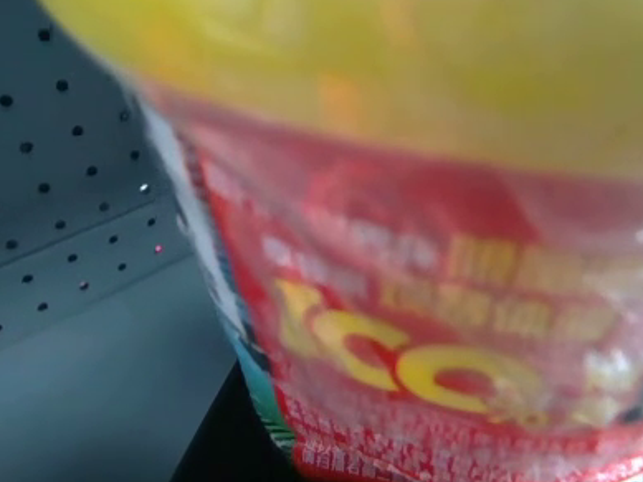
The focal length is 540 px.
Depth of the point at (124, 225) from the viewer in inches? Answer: 14.2 inches
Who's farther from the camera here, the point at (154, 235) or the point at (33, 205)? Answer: the point at (154, 235)
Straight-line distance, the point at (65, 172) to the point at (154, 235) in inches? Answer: 2.8 inches
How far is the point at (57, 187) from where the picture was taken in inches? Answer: 12.7 inches
